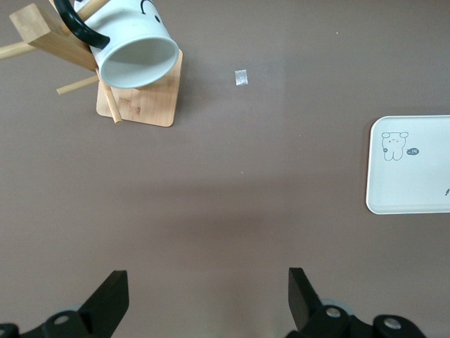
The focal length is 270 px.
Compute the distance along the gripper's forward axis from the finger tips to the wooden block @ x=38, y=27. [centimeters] 8.8 centimeters.
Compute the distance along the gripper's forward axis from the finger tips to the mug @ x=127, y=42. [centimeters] 12.1 centimeters.
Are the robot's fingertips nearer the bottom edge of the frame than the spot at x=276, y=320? No.
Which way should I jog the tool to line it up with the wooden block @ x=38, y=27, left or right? Left.
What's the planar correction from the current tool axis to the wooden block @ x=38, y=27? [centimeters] Left by 15.5 centimeters and up by 18.1 centimeters.
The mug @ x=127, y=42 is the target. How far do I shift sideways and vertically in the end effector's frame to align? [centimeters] Left by 8.9 centimeters and up by 18.1 centimeters.
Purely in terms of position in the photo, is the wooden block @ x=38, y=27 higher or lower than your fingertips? Higher.
